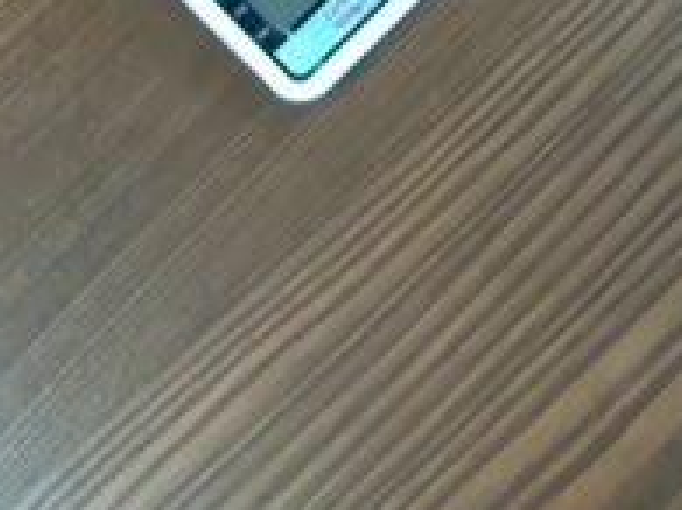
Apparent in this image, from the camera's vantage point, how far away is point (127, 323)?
15.05 inches

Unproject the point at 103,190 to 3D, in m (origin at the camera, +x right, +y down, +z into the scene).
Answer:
(-0.080, -0.023, 0.384)

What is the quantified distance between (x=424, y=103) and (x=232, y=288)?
0.09 meters

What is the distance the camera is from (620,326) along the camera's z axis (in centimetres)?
38.8

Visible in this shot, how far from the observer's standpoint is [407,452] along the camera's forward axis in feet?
1.26

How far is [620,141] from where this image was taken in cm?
39.1

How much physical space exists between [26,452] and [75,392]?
0.02 meters

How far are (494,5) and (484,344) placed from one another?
11.7cm

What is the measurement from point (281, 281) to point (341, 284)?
0.78 inches

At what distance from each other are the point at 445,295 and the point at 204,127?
10.0 cm

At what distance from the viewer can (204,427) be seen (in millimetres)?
382

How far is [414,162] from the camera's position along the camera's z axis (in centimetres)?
38.8

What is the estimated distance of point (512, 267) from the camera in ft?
1.27

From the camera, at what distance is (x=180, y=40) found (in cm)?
38.7

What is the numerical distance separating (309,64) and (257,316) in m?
0.09

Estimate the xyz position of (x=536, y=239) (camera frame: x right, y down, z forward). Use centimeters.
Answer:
(6.7, -0.6, 38.8)

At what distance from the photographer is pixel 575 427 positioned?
0.39 m

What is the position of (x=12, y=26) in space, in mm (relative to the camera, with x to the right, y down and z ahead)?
(-113, -79, 386)
